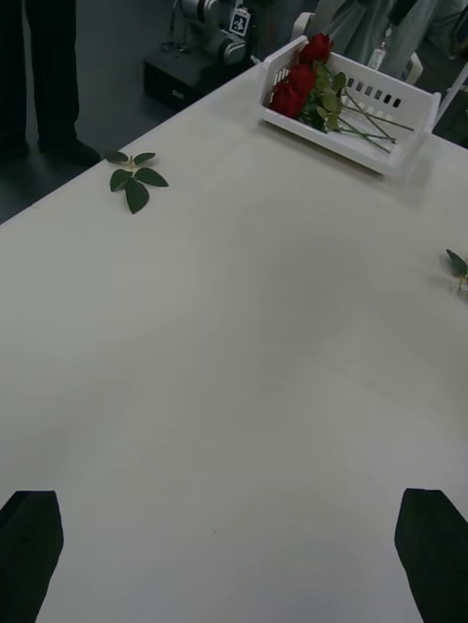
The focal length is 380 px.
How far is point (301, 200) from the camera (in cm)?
71.3
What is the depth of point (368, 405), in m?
0.48
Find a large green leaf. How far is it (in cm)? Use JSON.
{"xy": [136, 196], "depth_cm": 61.3}
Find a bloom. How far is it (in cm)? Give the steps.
Location: (321, 49)
Edge pixels: (306, 46), (329, 55)
Apparent span = sqrt((329 - 306)^2 + (55 - 46)^2) = 25 px
Actual span: about 5.8 cm
Distance from the camera = focal length * actual span / apparent span = 380 * 5.8 / 25 = 88.2 cm
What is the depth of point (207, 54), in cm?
233.0
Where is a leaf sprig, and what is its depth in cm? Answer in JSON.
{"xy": [132, 180], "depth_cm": 63.3}
